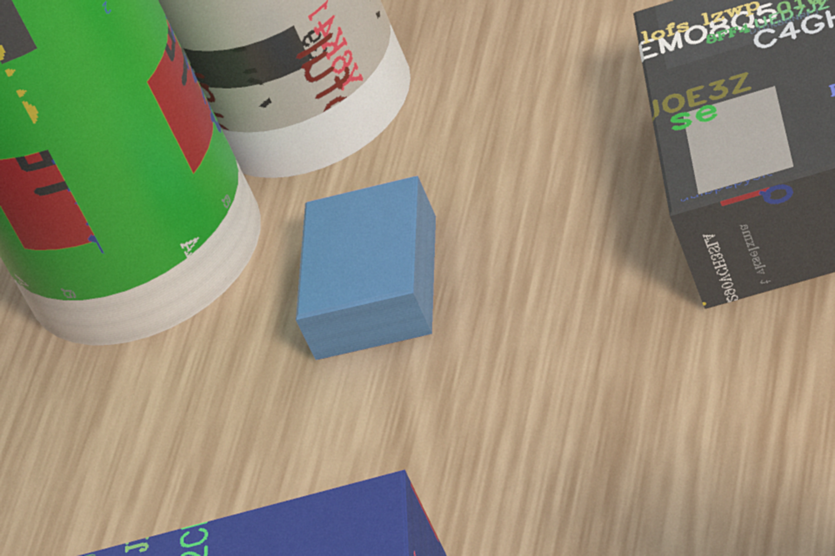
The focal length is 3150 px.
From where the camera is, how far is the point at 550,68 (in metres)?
0.752

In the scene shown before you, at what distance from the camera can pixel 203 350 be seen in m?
0.719

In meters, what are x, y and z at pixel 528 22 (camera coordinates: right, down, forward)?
(0.027, -0.063, 0.768)

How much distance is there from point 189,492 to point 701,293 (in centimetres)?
12.0

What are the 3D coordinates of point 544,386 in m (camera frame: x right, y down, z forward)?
(0.027, 0.023, 0.673)

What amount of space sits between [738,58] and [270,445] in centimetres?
13.3

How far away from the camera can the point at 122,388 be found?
719 mm

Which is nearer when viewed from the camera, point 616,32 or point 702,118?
point 702,118

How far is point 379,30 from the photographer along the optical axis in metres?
0.750

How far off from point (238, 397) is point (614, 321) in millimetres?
87

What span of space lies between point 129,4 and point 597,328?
125 millimetres

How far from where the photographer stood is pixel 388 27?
2.482 feet

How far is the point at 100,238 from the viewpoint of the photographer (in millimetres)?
709

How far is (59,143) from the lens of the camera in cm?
69.1

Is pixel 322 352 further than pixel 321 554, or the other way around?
pixel 322 352

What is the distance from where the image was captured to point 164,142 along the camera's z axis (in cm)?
70.5

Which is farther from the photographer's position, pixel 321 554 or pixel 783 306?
pixel 783 306

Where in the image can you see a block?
(367,268)
